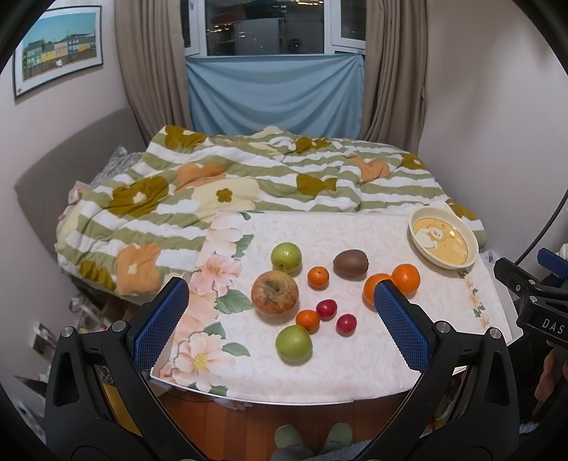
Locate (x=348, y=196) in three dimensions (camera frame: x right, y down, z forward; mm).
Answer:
(240, -73, 781)

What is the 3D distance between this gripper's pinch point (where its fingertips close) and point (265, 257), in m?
0.293

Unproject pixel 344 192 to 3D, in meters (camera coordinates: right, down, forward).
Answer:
(0.232, -0.093, 0.796)

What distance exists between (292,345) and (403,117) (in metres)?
1.638

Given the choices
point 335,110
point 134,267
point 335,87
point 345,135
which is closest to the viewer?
point 134,267

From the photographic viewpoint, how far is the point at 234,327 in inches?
12.13

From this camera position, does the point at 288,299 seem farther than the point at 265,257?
No

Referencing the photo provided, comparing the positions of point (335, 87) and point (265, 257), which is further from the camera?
point (335, 87)

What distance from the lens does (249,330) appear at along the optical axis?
0.305 m

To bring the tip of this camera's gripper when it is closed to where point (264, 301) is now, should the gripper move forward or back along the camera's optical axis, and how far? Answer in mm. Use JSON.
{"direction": "forward", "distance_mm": 158}

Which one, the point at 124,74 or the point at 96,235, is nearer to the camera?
the point at 96,235

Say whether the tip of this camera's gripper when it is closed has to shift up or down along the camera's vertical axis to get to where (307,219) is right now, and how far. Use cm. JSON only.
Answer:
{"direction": "up", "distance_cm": 2.8}

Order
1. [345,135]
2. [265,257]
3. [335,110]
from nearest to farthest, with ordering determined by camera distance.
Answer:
1. [265,257]
2. [335,110]
3. [345,135]

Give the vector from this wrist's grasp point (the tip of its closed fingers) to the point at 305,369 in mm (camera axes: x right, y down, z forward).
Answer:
(33, 182, 123)

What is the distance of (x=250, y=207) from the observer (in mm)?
837

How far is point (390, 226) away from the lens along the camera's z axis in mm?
474

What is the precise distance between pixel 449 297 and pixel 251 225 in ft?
1.491

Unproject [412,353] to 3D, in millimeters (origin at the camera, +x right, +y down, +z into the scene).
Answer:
(52, 55, 64)

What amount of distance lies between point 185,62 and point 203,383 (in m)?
1.626

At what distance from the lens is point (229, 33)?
1119 mm

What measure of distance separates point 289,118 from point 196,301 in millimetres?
1500

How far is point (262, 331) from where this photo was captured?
0.994 feet

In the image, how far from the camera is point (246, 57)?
123.3 centimetres

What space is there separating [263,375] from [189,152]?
3.479 ft

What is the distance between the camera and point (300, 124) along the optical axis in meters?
1.557

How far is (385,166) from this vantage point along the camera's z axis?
40.39 inches

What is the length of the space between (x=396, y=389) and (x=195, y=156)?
1.130 meters
